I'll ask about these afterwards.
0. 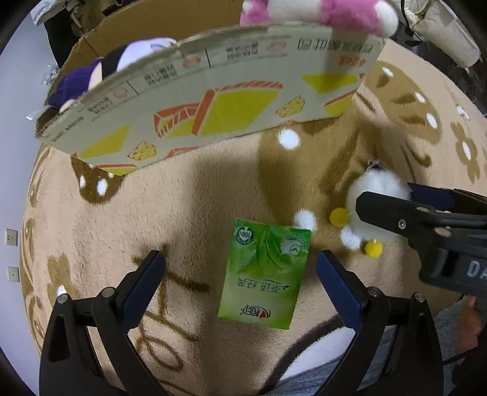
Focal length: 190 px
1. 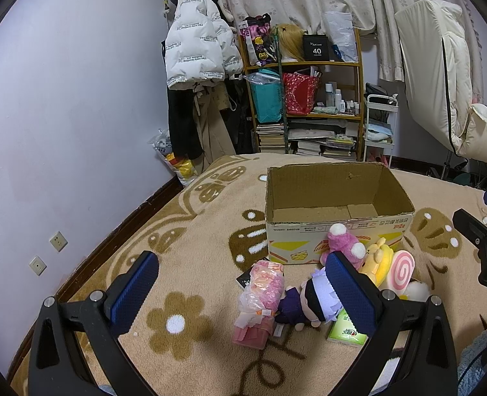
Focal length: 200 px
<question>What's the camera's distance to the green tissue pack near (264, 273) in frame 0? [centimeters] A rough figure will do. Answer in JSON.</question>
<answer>{"estimate_cm": 11}</answer>
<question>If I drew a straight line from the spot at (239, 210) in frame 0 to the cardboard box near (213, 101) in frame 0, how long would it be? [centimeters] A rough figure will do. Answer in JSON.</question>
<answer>{"estimate_cm": 9}</answer>
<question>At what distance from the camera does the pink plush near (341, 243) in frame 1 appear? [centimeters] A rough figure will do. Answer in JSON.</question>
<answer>{"estimate_cm": 23}</answer>
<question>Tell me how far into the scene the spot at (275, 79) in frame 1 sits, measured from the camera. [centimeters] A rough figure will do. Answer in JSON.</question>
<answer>{"estimate_cm": 96}</answer>
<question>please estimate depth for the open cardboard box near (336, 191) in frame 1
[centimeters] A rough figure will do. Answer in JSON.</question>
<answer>{"estimate_cm": 38}</answer>
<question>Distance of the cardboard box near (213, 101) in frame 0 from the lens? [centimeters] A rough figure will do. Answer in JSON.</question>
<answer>{"estimate_cm": 11}</answer>
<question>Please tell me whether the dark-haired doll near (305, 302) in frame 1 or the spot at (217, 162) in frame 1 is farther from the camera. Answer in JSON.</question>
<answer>{"estimate": "spot at (217, 162) in frame 1"}</answer>
